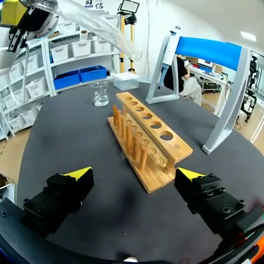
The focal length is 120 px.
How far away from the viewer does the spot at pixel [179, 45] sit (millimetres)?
263 mm

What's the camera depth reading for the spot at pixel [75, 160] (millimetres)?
238 mm

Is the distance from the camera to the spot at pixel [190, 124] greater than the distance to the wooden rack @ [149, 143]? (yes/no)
yes

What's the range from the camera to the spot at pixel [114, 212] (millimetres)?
158 mm

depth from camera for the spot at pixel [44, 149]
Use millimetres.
259 mm

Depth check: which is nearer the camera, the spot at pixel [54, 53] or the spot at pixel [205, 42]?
the spot at pixel [205, 42]

